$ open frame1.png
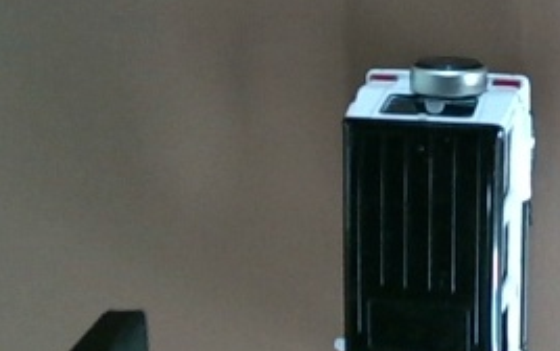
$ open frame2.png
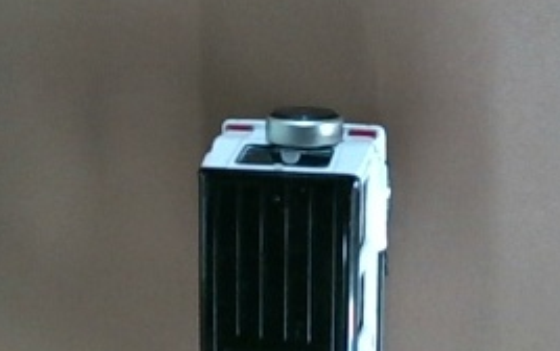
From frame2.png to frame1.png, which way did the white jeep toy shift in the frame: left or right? right
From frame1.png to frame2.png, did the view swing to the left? no
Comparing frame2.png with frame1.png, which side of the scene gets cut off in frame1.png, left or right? right
